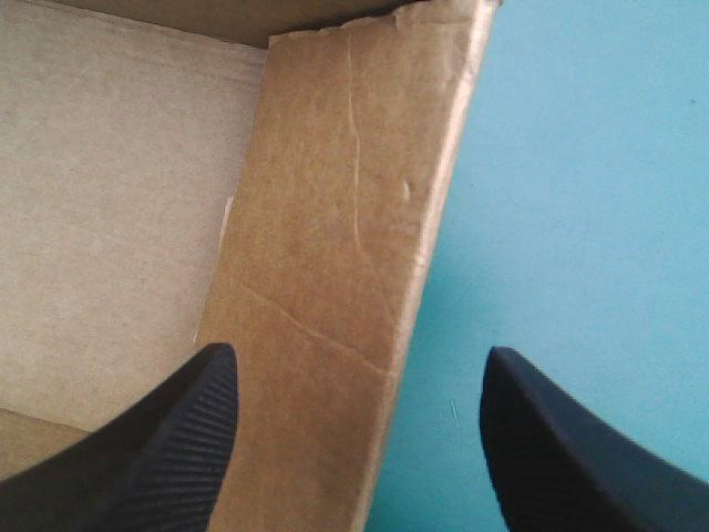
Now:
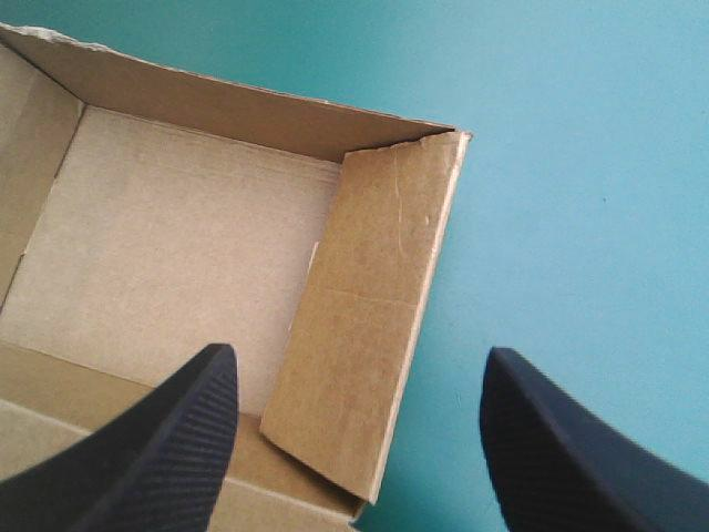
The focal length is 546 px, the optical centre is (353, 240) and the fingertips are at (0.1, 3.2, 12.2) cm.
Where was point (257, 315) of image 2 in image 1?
[147, 301]
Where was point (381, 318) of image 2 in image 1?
[324, 376]
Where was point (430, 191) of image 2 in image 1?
[412, 128]
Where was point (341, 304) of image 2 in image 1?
[264, 322]
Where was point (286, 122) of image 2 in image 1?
out of view
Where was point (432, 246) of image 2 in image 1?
[417, 251]
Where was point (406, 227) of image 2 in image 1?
[366, 199]
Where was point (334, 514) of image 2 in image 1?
out of view
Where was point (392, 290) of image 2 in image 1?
[343, 326]
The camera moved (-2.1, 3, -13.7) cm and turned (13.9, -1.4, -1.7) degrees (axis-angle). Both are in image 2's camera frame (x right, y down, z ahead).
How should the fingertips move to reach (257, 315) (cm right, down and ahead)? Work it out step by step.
Match in image 1: (147, 301)
Lens distortion: small
With the camera's turn undone = (147, 301) rotated by (-13.9, 1.4, 1.7) degrees = (147, 434)
Shift in y = 434 - 315 = 119 px
Pixels from centre = 434 - 240 = 194 px
Depth = (focal length * move down - pixels from centre * move ahead) / shift = (546 * 3 - 194 * (-13.7)) / 119 = (1638 - (-2657.8)) / 119 = 4295.8 / 119 = 36.1 cm
Right of the camera = (x - centre x) * depth / focal length = (257 - 353) * 36.1 / 546 = -6.3 cm
Down from the camera = (y - centre y) * depth / focal length = (315 - 240) * 36.1 / 546 = 5.0 cm
From the fingertips = (right, down, depth) - fingertips = (-6.3, 5.0, 36.1) - (0.1, 3.2, 12.2) = (-6.4, 1.8, 23.9) cm
Is that point where the fingertips would close? no
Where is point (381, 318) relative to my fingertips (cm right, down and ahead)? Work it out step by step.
Match in image 1: (324, 376)
Lens distortion: small
With the camera's turn undone = (324, 376) rotated by (-13.9, 1.4, 1.7) degrees = (329, 528)
Shift in y = 528 - 318 = 210 px
Pixels from centre = 528 - 240 = 288 px
Depth = (focal length * move down - pixels from centre * move ahead) / shift = (546 * 3 - 288 * (-13.7)) / 210 = (1638 - (-3945.6)) / 210 = 5583.6 / 210 = 26.6 cm
Right of the camera = (x - centre x) * depth / focal length = (381 - 353) * 26.6 / 546 = 1.4 cm
Down from the camera = (y - centre y) * depth / focal length = (318 - 240) * 26.6 / 546 = 3.8 cm
From the fingertips = (right, down, depth) - fingertips = (1.4, 3.8, 26.6) - (0.1, 3.2, 12.2) = (1.3, 0.6, 14.4) cm
Is that point where the fingertips would close? no
